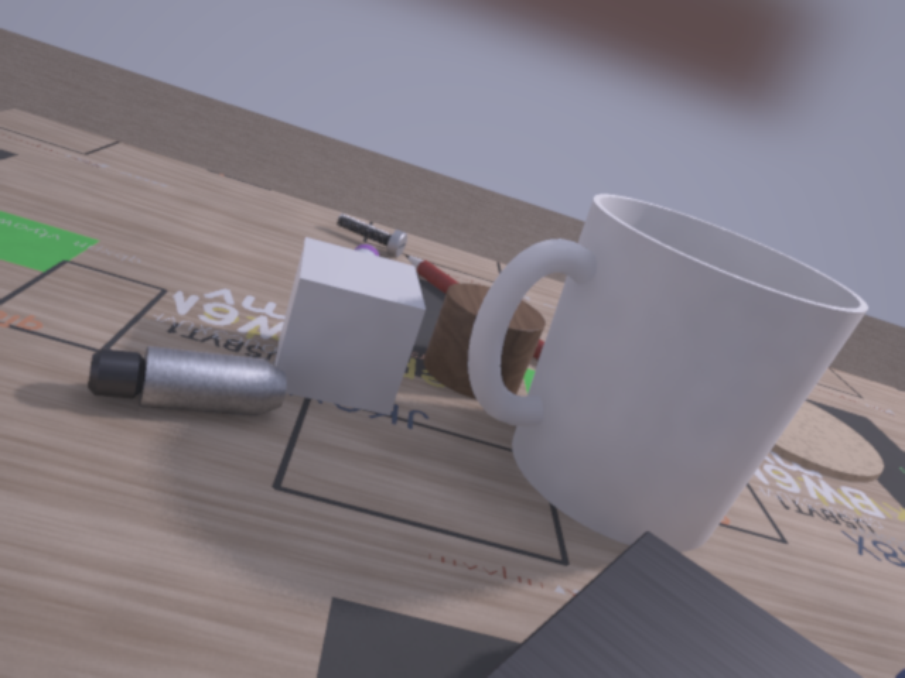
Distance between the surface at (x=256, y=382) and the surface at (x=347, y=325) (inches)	1.4
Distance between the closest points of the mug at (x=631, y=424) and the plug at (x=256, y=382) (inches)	2.2
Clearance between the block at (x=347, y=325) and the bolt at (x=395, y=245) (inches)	5.1
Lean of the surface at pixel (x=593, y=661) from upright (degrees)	90
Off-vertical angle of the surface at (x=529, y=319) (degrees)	90
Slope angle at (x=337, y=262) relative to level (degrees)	0
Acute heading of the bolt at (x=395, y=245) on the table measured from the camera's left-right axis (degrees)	18
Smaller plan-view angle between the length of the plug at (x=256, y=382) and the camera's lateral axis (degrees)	21
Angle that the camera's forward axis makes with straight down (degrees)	68
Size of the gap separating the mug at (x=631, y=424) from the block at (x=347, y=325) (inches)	0.8
